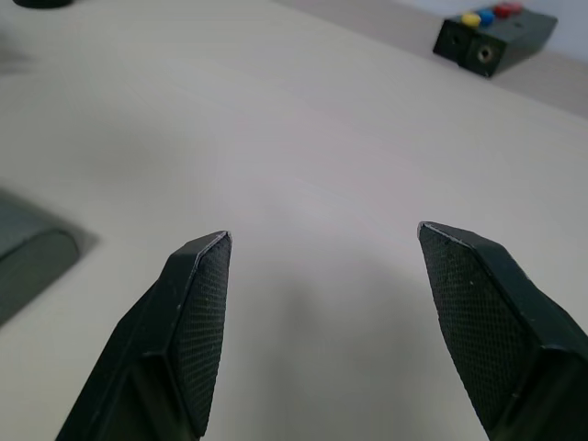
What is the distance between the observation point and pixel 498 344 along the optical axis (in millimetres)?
65

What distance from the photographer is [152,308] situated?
65 mm

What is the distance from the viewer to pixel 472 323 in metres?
0.073

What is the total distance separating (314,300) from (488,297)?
7.2 cm

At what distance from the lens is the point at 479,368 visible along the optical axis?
7.1 cm

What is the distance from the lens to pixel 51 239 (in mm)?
163

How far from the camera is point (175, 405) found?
0.204 feet

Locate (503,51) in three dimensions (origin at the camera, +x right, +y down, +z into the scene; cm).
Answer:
(22.5, -17.6, 37.6)

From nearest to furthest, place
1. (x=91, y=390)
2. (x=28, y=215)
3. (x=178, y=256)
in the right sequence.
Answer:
(x=91, y=390)
(x=178, y=256)
(x=28, y=215)

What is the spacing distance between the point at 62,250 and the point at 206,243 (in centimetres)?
12.3

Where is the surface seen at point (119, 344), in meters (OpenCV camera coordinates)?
(-0.028, 0.021, 0.060)

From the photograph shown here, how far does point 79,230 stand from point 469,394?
194mm

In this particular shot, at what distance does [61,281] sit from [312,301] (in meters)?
0.125

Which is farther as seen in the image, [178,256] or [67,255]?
[67,255]

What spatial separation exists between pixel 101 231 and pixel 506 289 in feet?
0.622

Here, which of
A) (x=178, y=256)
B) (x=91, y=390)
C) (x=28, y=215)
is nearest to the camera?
(x=91, y=390)

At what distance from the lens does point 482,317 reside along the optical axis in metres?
0.069

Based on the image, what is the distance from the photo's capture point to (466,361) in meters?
0.075

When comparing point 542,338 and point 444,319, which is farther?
point 444,319

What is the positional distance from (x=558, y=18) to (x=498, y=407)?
1.915ft

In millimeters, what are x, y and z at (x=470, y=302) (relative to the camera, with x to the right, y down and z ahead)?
(37, 17, 73)

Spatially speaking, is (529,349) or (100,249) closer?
(529,349)

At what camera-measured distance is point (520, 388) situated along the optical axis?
2.37 inches
